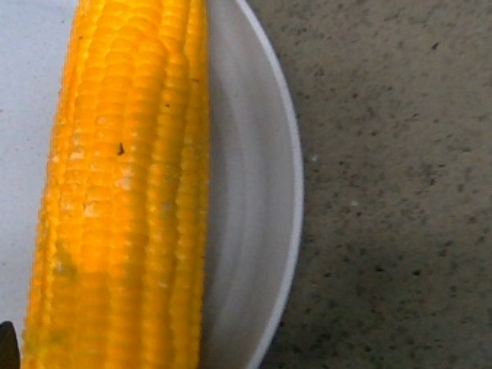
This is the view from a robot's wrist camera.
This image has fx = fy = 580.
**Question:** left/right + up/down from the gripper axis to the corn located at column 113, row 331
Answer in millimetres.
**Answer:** Left 30mm / down 30mm

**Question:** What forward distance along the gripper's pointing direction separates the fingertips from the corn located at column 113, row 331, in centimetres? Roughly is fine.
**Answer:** ~3cm

